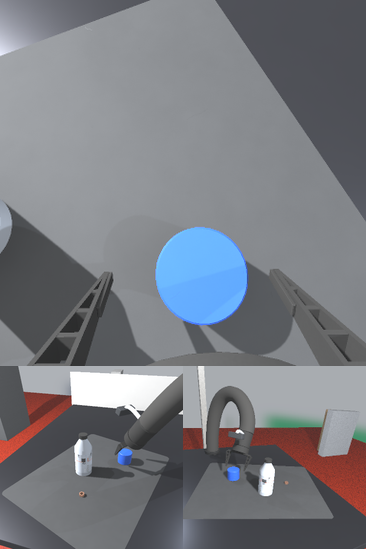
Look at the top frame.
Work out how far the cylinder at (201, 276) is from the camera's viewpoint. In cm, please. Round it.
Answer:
roughly 15 cm
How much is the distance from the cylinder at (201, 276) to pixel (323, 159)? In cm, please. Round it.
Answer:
roughly 16 cm
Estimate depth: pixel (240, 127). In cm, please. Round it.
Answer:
roughly 23 cm
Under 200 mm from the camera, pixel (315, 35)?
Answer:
no
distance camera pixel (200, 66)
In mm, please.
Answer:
roughly 248 mm
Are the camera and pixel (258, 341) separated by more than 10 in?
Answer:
no
